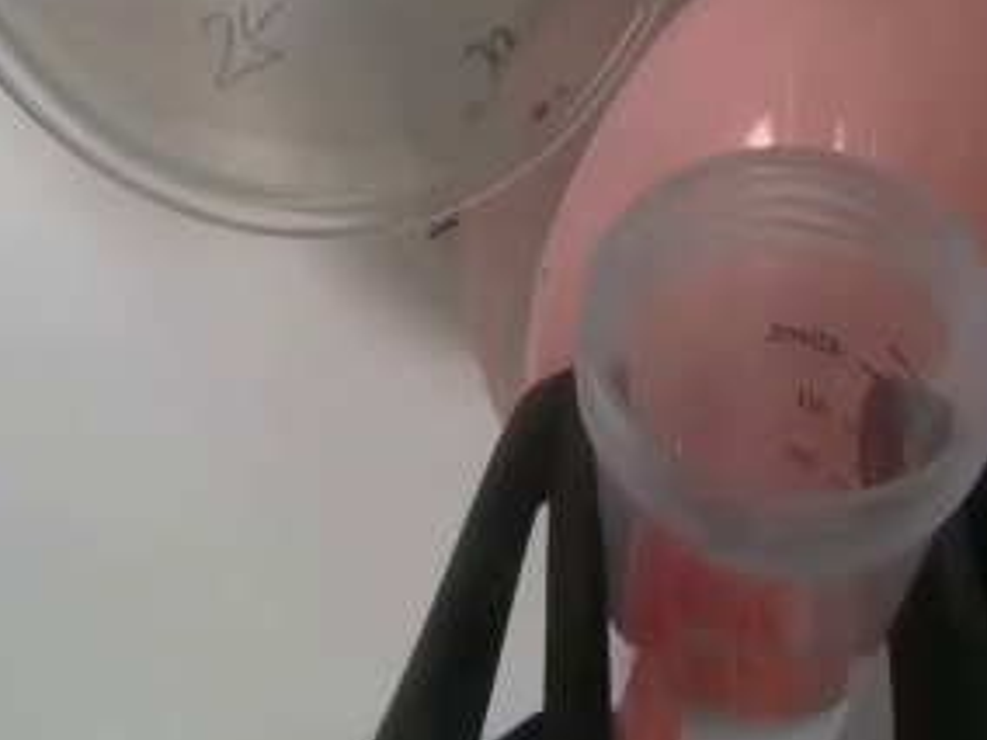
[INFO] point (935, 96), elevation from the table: 4.5 centimeters.
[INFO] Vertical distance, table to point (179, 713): 0.0 centimeters.
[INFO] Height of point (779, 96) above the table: 2.5 centimeters.
